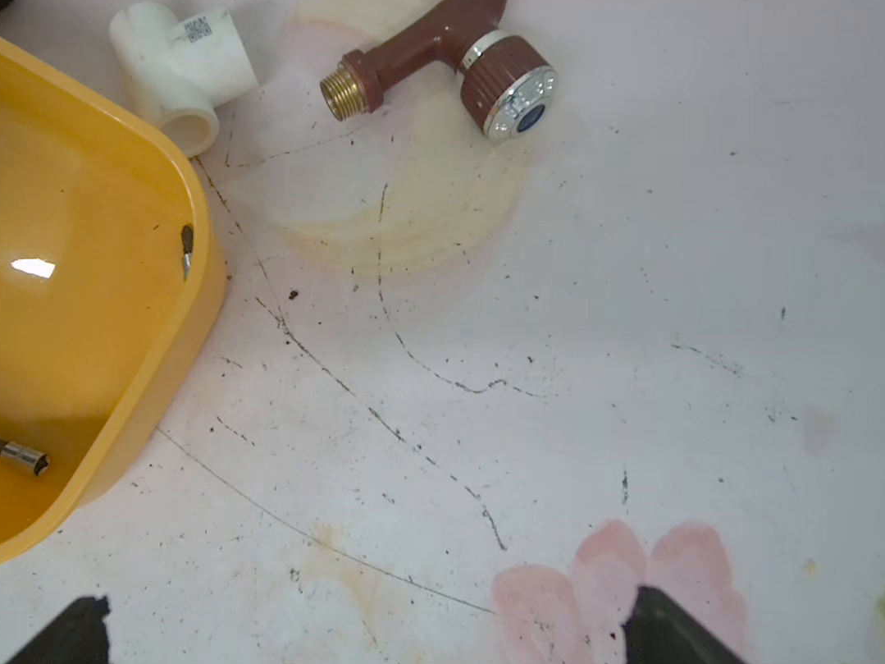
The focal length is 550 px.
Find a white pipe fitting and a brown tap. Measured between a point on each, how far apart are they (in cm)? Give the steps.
White pipe fitting: at (184, 60), depth ≈ 24.7 cm
Brown tap: at (508, 77), depth ≈ 23.7 cm
Difference across the image ≈ 14.2 cm
Depth difference = 24.7 - 23.7 = 1.0 cm
Total distance = sqrt(difference across the image^2 + depth difference^2) = sqrt(14.2^2 + 1.0^2) = 14.2 cm
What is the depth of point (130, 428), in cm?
19.8
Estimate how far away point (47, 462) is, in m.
0.248
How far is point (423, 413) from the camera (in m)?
0.249
